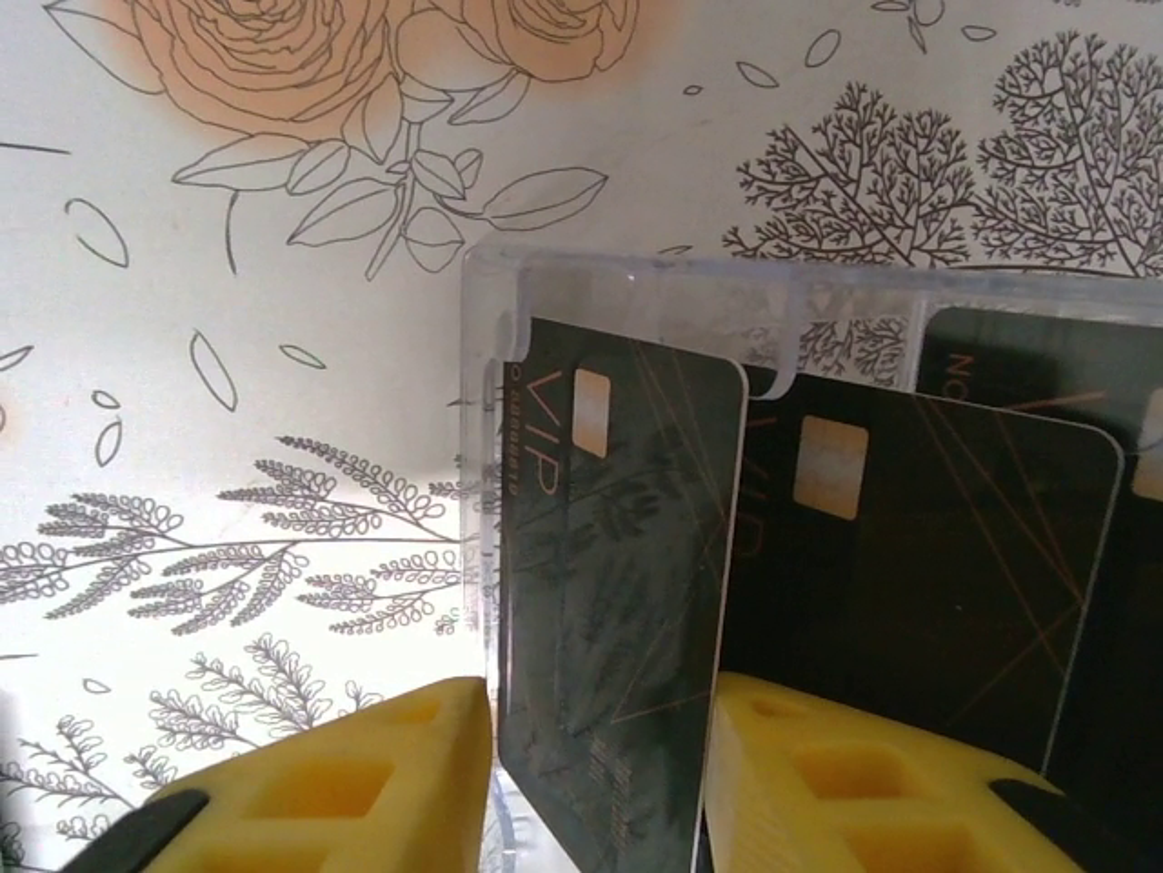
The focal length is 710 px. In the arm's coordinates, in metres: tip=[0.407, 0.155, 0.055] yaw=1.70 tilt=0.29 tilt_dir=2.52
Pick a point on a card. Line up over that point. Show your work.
Card: pixel (624, 428)
Going straight down, the gripper lands at: (595, 705)
Gap right in the image ≈ 0.005 m
Gap up in the image ≈ 0.037 m
Image right, in the arm's axes = (cos(yaw), sin(yaw)) = (cos(1.70), sin(1.70)) = (-0.129, 0.992)
Image up, in the arm's axes = (-sin(yaw), cos(yaw)) = (-0.992, -0.129)
Move = gap right · image right + gap up · image up = 0.005 · (-0.129, 0.992) + 0.037 · (-0.992, -0.129) = (-0.037, 0.000) m
Goal = tip + move = (0.407, 0.155) + (-0.037, 0.000) = (0.370, 0.155) m
Length of the move = √((-0.037)² + 0.000²) = 0.037 m
Lined up to begin with (within 0.02 m)? 0.037 ≥ 0.02, so no
